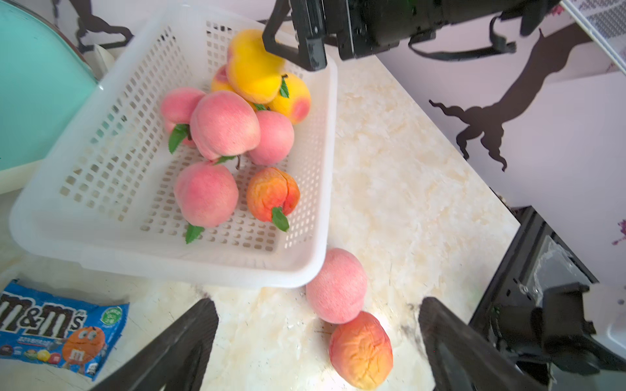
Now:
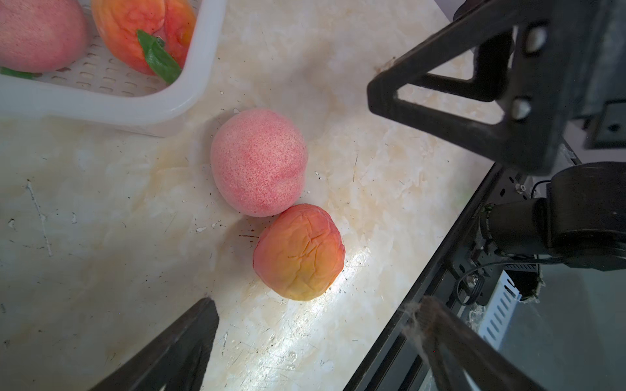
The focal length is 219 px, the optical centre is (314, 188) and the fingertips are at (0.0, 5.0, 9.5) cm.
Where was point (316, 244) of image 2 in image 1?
[377, 350]
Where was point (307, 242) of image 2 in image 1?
[371, 348]
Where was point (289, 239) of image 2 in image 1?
[359, 345]
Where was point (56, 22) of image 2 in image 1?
[229, 196]
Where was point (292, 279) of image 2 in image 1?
[361, 375]
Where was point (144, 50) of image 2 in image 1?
[272, 215]
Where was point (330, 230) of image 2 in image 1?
[384, 338]
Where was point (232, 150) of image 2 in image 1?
[328, 285]
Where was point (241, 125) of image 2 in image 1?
[331, 269]
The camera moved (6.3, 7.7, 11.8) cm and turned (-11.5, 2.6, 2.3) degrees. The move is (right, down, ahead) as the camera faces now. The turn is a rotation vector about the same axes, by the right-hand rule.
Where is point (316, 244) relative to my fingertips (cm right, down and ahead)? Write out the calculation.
In image 1: (377, 350)
Lens distortion: small
Corrected for the turn = (377, 350) rotated by (11.5, -2.6, -2.3) degrees = (365, 287)
Shift in x = 365 - 316 = 49 px
Pixels from centre = 365 - 314 = 51 px
Depth = (focal length * move right - pixels from centre * move ahead) / shift = (219 * 6.3 - 51 * 11.8) / 49 = (1379.7 - 601.8) / 49 = 777.9 / 49 = 15.9 cm
Right of the camera ≈ 0.1 cm
Down from the camera ≈ 3.8 cm
Offset = (right, down, depth) - fingertips = (0.1, 3.8, 15.9) - (0.0, 5.0, 9.5) = (0.1, -1.2, 6.4) cm
Between the fingers? no
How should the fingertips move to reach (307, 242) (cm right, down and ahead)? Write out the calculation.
In image 1: (371, 348)
Lens distortion: small
Corrected for the turn = (371, 348) rotated by (11.5, -2.6, -2.3) degrees = (360, 285)
Shift in x = 360 - 307 = 53 px
Pixels from centre = 360 - 314 = 46 px
Depth = (focal length * move right - pixels from centre * move ahead) / shift = (219 * 6.3 - 46 * 11.8) / 53 = (1379.7 - 542.8) / 53 = 836.9 / 53 = 15.8 cm
Right of the camera ≈ -0.5 cm
Down from the camera ≈ 3.7 cm
Offset = (right, down, depth) - fingertips = (-0.5, 3.7, 15.8) - (0.0, 5.0, 9.5) = (-0.5, -1.3, 6.3) cm
Between the fingers? no
